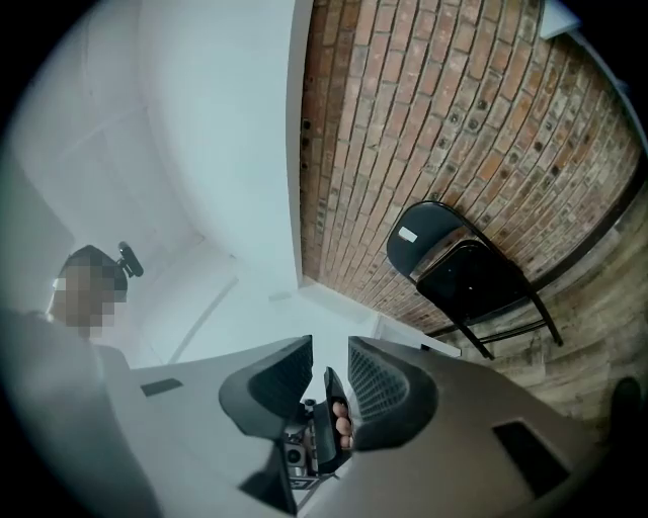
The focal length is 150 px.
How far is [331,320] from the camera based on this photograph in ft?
4.287

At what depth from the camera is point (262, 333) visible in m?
1.238

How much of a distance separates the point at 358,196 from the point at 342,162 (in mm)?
165

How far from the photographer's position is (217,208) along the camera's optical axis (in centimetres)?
102.8

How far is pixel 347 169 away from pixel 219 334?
1656 millimetres

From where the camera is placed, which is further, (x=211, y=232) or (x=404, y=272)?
(x=211, y=232)

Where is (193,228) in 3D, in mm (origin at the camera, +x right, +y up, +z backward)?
(-1781, 446, -1615)

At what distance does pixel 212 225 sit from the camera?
1.319 metres

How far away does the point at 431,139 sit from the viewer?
0.357 m

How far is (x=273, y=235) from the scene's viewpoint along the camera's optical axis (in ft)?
3.020

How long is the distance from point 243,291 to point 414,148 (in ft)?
5.536

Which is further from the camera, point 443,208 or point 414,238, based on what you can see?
point 414,238

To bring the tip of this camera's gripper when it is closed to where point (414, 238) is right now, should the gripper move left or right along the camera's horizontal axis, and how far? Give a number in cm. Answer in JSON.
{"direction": "right", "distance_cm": 36.9}

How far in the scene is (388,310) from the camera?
1237mm

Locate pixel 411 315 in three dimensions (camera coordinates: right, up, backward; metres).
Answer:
(0.680, -0.438, -1.128)

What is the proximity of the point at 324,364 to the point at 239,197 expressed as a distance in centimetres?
136.4

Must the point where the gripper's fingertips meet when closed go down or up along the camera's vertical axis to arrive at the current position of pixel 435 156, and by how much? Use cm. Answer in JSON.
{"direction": "up", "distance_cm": 40.7}

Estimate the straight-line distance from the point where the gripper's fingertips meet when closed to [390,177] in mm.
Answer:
613

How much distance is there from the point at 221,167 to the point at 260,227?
0.427 metres

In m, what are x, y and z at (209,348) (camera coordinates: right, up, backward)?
(-1.113, -0.810, -1.096)

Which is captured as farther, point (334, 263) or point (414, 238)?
point (334, 263)

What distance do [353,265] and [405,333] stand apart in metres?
0.564

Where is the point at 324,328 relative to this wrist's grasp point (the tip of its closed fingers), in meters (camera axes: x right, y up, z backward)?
(-0.028, -0.529, -1.166)

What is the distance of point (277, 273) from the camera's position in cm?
135.6

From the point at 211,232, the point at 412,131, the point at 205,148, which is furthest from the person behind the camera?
the point at 211,232

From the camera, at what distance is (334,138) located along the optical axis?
50.0cm

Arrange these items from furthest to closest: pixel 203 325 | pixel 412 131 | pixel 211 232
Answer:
1. pixel 211 232
2. pixel 203 325
3. pixel 412 131
